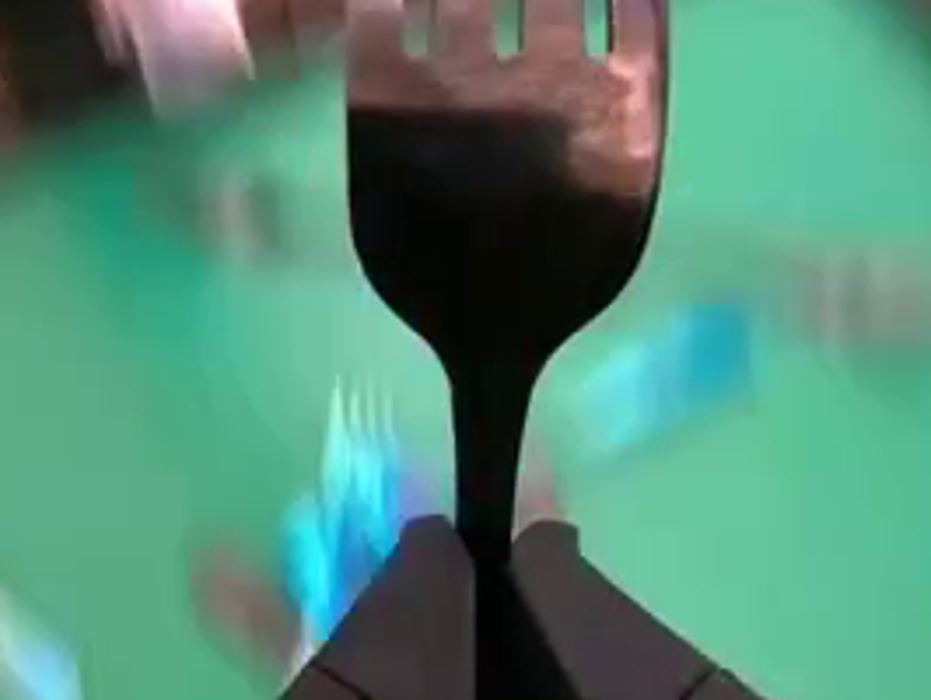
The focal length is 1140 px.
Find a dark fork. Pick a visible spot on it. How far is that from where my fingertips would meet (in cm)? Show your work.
Where the fingertips would meet: pixel (482, 571), depth ≈ 10.9 cm
Dark fork: pixel (502, 141), depth ≈ 9.3 cm
Forward = object depth − fingertip depth = 9.3 − 10.9 = -1.6 cm
Right of the fingertips ≈ 0.0 cm
Down from the fingertips ≈ -3.8 cm
Total distance = √(forward² + right² + down²) = √((-1.6)² + 0.0² + (-3.8)²) = 4.1 cm
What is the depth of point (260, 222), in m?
0.494
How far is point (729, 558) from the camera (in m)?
0.381
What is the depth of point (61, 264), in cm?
49.5
